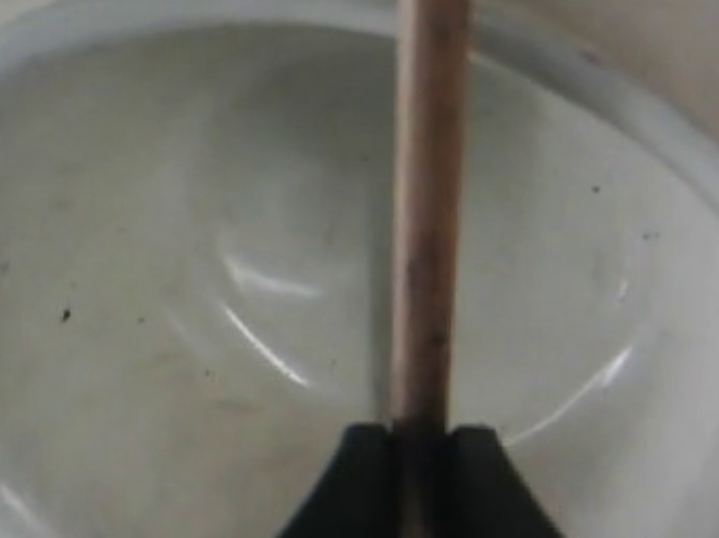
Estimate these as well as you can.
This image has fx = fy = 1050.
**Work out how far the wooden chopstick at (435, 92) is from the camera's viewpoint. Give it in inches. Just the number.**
4.0

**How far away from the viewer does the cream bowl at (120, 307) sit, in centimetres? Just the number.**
17.7

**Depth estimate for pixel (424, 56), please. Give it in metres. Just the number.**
0.101

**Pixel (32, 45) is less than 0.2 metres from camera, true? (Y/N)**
Y

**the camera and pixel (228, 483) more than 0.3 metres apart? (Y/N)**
N

